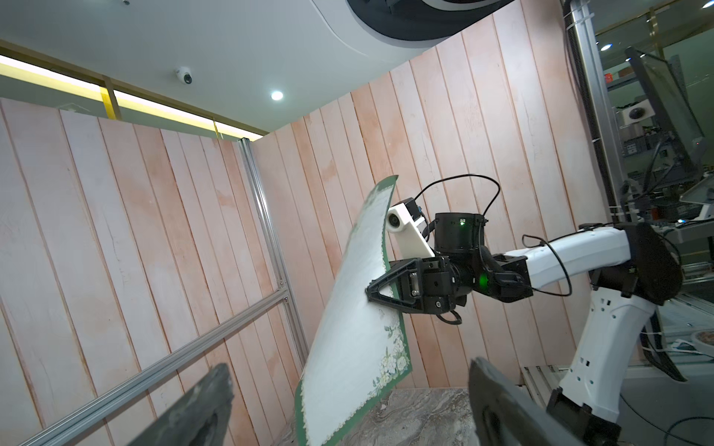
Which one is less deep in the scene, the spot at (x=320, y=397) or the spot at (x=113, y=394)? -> spot at (x=320, y=397)
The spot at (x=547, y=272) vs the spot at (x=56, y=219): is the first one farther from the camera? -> no
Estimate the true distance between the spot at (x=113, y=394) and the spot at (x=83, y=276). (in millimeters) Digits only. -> 220
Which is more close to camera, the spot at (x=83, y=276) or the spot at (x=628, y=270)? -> spot at (x=628, y=270)
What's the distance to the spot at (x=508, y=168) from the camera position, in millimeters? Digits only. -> 673
